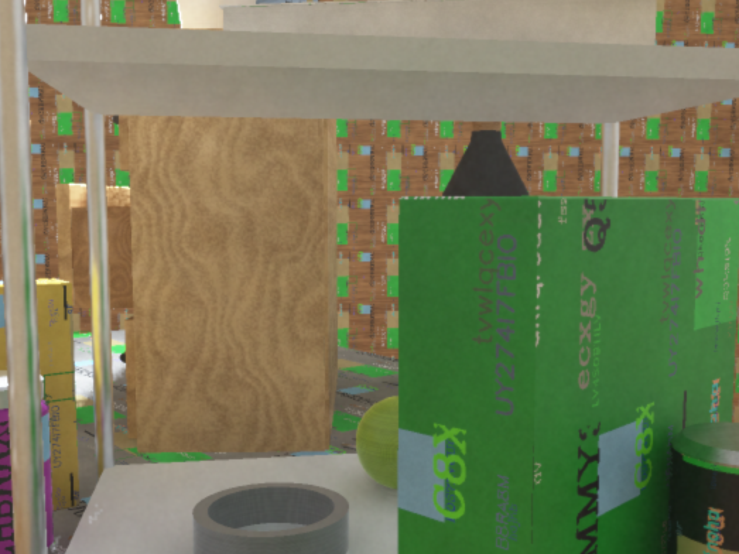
Question: More than 20 cm between the camera and the surface at column 20, row 38? Return JSON.
Answer: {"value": true}

Question: Now find how far the surface at column 20, row 38 is from the surface at column 380, row 448. Report lengths in cm. Return JSON.
Answer: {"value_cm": 34.6}

Question: What distance separates the surface at column 312, row 520 from the surface at column 82, row 192 in cm? Return JSON.
Answer: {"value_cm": 41.3}

Question: What's farther from the viewpoint: the surface at column 312, row 520 or the surface at column 428, row 354? Return JSON.
Answer: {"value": "surface at column 312, row 520"}

Question: What's the distance to the surface at column 321, row 167 from the camera position in cm? Return JSON.
Answer: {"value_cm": 75.8}

Question: Compute the depth of the surface at column 380, row 448 in camera coordinates. Report lengths in cm. Return JSON.
Answer: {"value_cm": 59.9}

Question: Measure the straight-line distance from the surface at column 198, row 428 to the surface at column 321, row 167. Report lengths in cm. Return JSON.
Answer: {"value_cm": 25.7}

